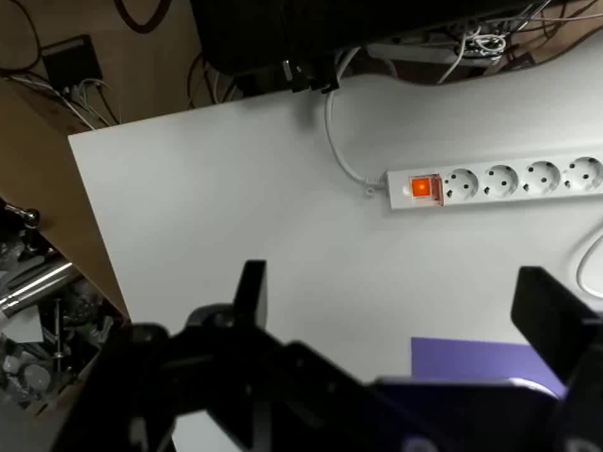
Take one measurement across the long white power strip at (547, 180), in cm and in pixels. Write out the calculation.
Real size ~ 4.7 cm
Endpoints: (546, 156), (549, 198)
Size in pixels = sqrt((549 - 546)**2 + (198 - 156)**2) = 42 px
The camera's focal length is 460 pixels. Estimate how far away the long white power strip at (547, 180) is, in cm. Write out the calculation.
Depth = focal length * real size / size in pixels = 460 * 4.7 / 42 = 51.5 cm
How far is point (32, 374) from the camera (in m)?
1.46
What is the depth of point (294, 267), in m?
0.68
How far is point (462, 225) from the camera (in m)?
0.59
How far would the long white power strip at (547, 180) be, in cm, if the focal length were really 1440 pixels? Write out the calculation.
Depth = focal length * real size / size in pixels = 1440 * 4.7 / 42 = 161.1 cm
